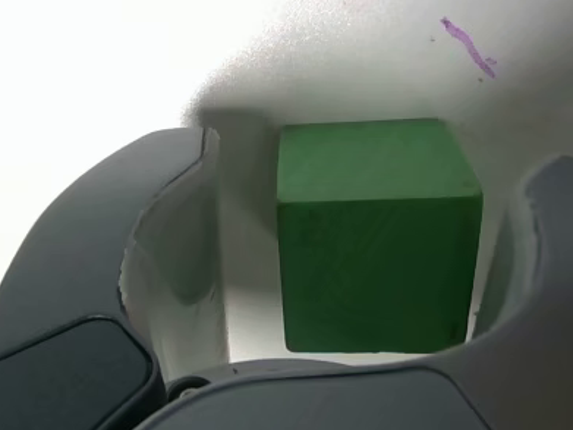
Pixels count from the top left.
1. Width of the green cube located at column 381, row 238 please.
3.9cm
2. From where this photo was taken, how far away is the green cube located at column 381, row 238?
11.5cm
